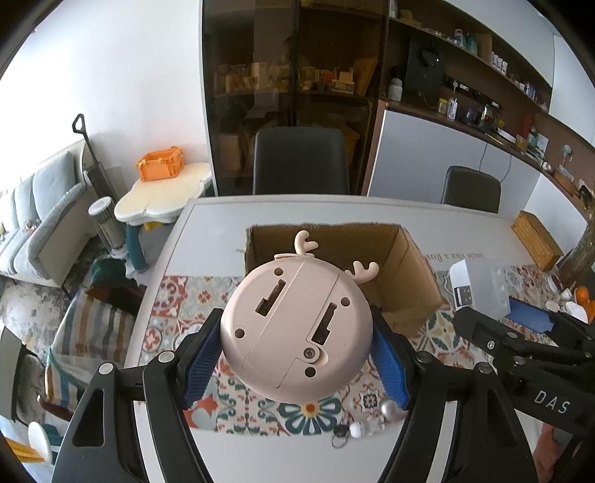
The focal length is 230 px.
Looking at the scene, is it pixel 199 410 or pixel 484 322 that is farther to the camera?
pixel 199 410

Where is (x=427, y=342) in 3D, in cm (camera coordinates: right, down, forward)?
(24.1, 16.3, 34.2)

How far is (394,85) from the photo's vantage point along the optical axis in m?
0.91

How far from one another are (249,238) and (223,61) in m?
1.06

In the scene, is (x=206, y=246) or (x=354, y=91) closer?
(x=206, y=246)

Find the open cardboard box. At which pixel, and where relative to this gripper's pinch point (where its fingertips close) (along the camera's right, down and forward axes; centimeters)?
(405,274), offset (16.9, -0.1, 18.9)

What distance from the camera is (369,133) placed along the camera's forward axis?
1033 millimetres

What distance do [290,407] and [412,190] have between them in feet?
3.95

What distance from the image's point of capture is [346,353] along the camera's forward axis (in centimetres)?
8.4

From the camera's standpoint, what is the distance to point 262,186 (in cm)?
88.6

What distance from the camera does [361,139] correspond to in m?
1.11

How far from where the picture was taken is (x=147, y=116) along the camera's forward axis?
1111mm

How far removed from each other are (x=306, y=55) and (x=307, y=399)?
1.32 metres

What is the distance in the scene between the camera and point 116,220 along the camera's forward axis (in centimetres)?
111.8

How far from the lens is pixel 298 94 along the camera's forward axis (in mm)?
916

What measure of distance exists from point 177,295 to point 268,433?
0.979ft

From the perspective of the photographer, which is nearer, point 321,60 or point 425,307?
point 425,307

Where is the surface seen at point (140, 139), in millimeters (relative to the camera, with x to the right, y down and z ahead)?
(-1109, -816, 1215)

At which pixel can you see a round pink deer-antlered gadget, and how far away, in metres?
(296,327), 0.090 metres
